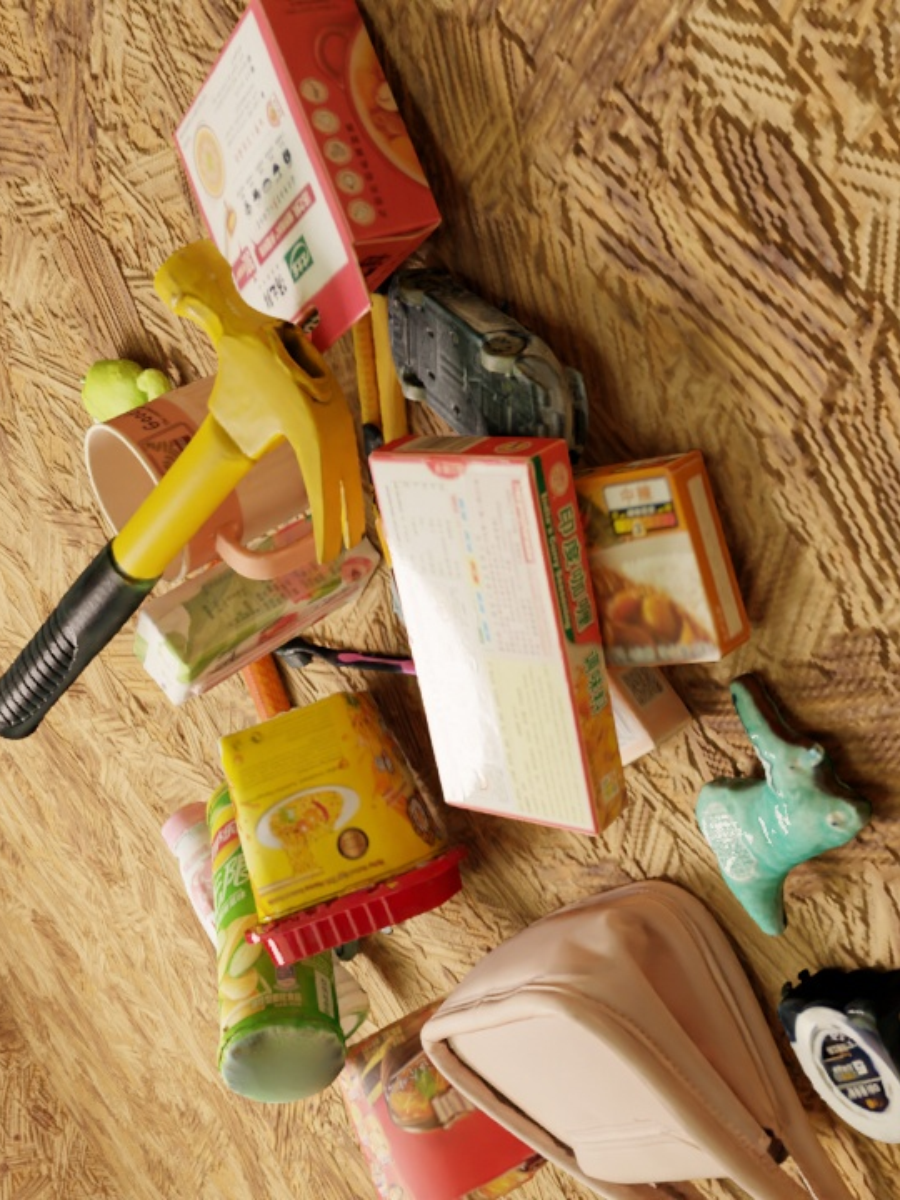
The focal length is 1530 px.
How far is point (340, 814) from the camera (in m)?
0.773
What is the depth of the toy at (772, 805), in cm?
59.5
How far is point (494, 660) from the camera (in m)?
0.579
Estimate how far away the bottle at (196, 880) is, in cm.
106.9
